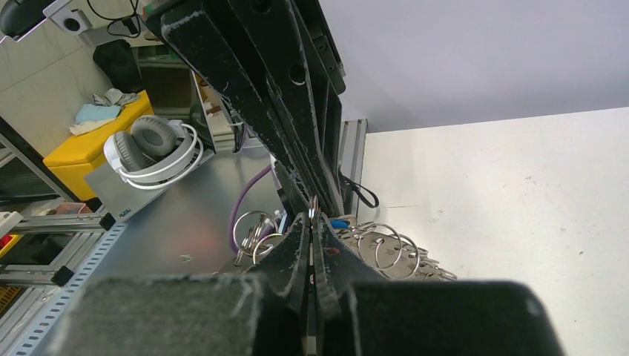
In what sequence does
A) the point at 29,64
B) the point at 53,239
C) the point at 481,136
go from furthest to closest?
the point at 29,64 > the point at 53,239 > the point at 481,136

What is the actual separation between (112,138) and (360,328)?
80.2 centimetres

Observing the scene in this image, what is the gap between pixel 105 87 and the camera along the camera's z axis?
2591mm

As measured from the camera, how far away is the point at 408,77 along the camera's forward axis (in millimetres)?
644

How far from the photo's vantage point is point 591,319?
31.8 cm

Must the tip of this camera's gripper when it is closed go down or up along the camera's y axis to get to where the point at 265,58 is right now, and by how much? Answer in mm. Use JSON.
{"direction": "up", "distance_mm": 67}

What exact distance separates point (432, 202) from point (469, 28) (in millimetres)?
326

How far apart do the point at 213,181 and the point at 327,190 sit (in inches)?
21.61

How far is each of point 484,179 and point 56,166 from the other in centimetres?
252.4

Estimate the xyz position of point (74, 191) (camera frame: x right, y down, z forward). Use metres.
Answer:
(-1.685, 0.077, 2.220)

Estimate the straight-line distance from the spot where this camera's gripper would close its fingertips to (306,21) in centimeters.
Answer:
10.0

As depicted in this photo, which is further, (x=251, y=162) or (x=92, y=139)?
(x=92, y=139)

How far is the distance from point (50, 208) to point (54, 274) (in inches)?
90.34

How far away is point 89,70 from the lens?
96.49 inches

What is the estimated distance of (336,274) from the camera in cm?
7.9

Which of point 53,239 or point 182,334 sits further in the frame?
point 53,239

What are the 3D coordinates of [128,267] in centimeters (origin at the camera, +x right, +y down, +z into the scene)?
(-31.9, 14.8, 54.3)

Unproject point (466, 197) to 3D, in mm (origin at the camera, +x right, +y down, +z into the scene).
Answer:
(224, 25, 472)

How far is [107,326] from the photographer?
0.030 meters

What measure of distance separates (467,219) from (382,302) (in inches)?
18.15

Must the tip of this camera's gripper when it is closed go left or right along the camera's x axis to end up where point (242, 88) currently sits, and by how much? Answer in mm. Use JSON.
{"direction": "left", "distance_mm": 30}

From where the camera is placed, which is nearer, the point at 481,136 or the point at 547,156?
the point at 547,156

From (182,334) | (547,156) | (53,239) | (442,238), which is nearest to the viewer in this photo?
(182,334)

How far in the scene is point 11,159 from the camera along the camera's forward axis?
83.83 inches

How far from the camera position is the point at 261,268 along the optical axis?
0.084 m

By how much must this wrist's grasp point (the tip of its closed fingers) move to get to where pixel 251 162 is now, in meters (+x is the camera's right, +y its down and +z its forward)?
(-0.133, -0.056, 0.530)

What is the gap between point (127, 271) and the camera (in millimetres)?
536
